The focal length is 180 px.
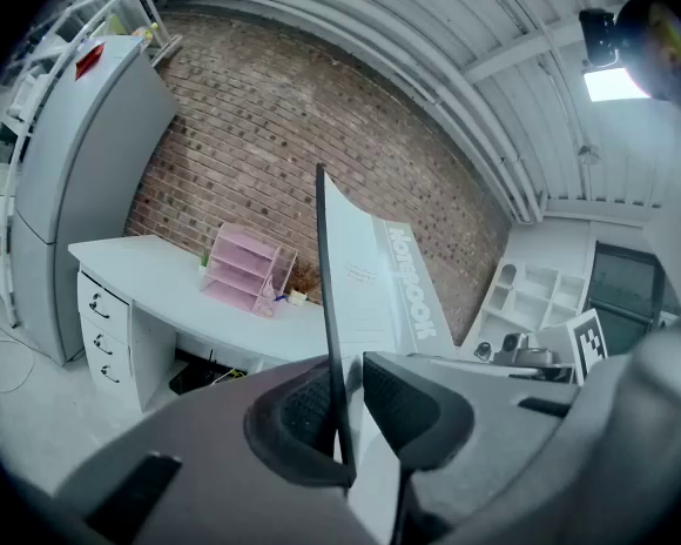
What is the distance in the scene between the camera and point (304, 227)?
103.4 cm

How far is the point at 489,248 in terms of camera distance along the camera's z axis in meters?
1.65

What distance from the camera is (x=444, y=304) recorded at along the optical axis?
1585 mm

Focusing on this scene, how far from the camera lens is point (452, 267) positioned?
1503 mm

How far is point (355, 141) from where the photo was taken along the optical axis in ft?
3.22

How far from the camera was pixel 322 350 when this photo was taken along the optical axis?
664mm

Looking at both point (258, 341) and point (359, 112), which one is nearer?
point (258, 341)

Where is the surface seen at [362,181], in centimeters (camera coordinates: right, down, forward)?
(13.8, -59.4, 106.4)

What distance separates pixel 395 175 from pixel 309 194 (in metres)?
0.63

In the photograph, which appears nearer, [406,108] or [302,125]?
[302,125]

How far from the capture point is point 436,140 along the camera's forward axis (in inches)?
45.03

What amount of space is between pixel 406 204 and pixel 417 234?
0.810 ft

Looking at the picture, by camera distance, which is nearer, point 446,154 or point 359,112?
point 359,112

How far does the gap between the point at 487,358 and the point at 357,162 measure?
2160mm

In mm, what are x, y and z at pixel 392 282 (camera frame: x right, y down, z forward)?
(46, 9, 151)

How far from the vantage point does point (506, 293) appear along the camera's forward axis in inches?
57.09

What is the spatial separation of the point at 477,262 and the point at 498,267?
313mm

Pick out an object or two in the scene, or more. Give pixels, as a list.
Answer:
- notebook (376, 286)
